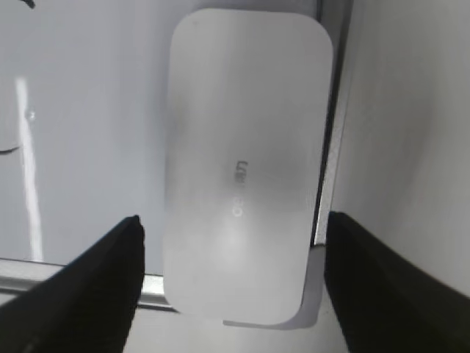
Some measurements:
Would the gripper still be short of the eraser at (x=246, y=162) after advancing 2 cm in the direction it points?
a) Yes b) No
a
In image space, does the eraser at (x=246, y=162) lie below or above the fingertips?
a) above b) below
a
